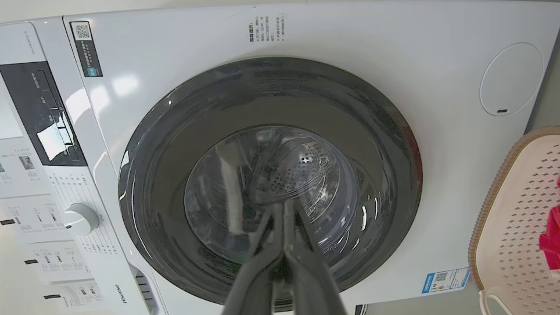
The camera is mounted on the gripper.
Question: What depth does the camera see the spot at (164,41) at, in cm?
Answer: 40.0 cm.

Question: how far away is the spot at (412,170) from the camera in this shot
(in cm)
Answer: 47.4 cm.

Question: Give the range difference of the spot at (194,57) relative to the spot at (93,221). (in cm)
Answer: -10.3 cm.

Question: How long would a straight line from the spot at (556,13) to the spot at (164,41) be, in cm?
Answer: 58.0 cm.

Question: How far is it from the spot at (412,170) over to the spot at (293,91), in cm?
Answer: 24.2 cm.

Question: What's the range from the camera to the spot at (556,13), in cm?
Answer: 43.3 cm.

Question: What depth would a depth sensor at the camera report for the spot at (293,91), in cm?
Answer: 40.4 cm.

